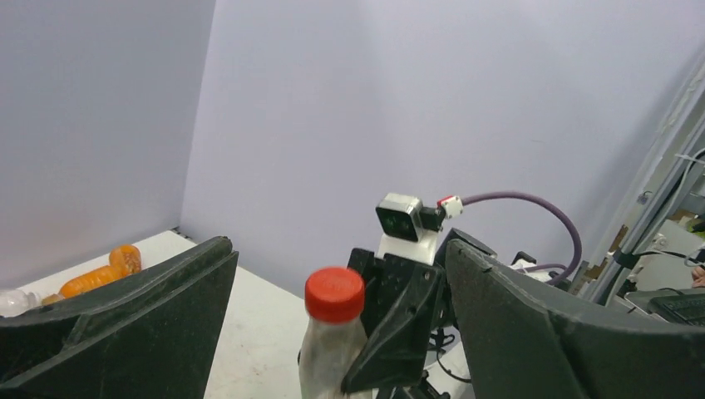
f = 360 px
Query: Please tell me the depth of the point at (85, 229) as seen from the camera. Report lengths in m. Round it. Tell me briefly.
Result: About 0.78m.
Query: What's the depth of the point at (665, 115) in this frame? Report lengths in m. Round it. Tell me briefly.
Result: I'd say 0.67m.
Query: dist the point at (597, 294) to the point at (570, 100)? Report lengths in m. Round it. Tell me briefly.
Result: Just about 0.38m.
Query: The point at (93, 198) closer than 2m to the lens? True or false?
Result: True.
Query: I'm wondering how far the point at (393, 284) is from the point at (665, 115). Report lengths in m. Round it. Tell me briefly.
Result: About 0.69m apart.
